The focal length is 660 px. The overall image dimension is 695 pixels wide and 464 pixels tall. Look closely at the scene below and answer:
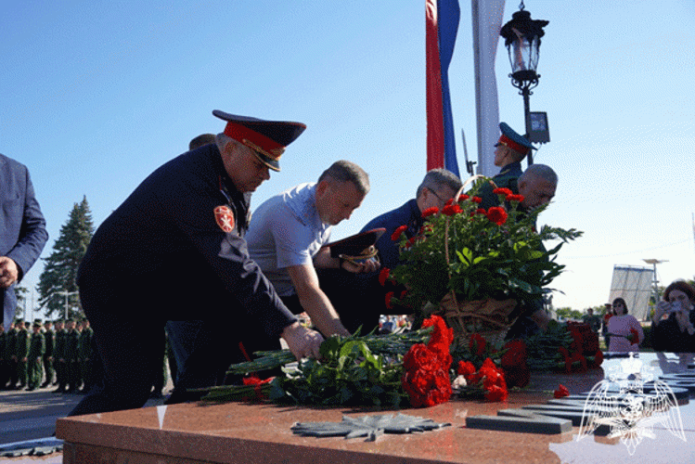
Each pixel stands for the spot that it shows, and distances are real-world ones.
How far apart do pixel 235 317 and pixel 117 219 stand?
660 millimetres

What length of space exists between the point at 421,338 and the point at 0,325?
1.89 meters

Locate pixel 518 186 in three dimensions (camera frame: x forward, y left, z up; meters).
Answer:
(3.85, -1.00, 0.26)

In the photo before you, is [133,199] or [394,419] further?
[133,199]

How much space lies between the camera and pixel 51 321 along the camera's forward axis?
17.8 m

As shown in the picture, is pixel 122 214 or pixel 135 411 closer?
pixel 135 411

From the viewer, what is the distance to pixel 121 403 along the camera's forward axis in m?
2.57

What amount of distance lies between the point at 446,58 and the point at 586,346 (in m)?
5.26

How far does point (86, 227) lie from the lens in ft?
204

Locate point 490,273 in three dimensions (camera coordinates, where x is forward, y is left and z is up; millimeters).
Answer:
(2516, -546, -158)

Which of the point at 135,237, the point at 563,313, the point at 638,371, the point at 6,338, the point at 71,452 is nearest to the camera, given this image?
the point at 71,452

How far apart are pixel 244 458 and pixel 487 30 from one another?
717cm

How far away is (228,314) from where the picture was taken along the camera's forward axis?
2928mm

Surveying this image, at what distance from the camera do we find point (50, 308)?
6216cm

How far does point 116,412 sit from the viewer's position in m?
1.88

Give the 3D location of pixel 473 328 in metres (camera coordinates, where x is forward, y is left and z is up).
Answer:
(2.56, -0.49, -0.37)

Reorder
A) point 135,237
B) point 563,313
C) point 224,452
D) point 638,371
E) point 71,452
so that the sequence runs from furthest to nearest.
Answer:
point 563,313, point 135,237, point 638,371, point 71,452, point 224,452

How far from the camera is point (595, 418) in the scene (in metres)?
1.42

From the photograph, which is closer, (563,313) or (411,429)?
(411,429)

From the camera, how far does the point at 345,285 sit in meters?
3.63

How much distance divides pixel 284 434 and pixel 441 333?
69 cm

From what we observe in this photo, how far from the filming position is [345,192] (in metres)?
3.17

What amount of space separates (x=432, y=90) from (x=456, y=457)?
21.6 ft
